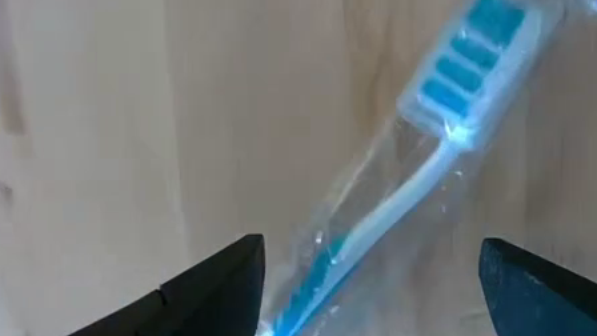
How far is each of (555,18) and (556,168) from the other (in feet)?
0.118

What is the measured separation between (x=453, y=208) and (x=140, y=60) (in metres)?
0.091

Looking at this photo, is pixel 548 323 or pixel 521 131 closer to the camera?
pixel 548 323

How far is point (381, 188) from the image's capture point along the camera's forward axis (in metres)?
0.111

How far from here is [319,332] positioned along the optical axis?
0.119 metres

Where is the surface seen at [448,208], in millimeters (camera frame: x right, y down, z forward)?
(39, 10, 108)

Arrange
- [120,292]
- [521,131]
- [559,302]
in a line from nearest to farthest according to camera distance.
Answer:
[559,302] < [521,131] < [120,292]

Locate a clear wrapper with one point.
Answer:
(439, 146)

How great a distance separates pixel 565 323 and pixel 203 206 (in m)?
0.090

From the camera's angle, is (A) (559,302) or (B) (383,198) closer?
(A) (559,302)

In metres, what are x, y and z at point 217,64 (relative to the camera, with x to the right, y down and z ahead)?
(-0.020, -0.026, 0.115)

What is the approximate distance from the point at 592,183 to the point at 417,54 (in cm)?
5.4

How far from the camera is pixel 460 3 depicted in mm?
102

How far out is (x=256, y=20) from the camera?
11.1 centimetres

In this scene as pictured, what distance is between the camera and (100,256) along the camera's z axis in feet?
0.415

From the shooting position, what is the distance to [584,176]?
0.331 ft

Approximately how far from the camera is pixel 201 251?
122mm

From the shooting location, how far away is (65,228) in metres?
0.128
